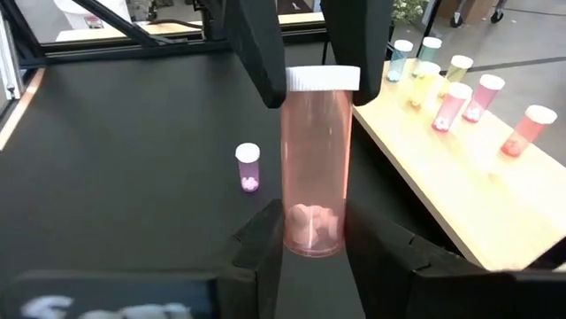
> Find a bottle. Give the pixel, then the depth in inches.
(x=316, y=159), 3.5in
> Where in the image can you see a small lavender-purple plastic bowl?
not in view
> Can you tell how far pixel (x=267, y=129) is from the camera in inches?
about 17.7in
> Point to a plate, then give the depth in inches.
no plate in view
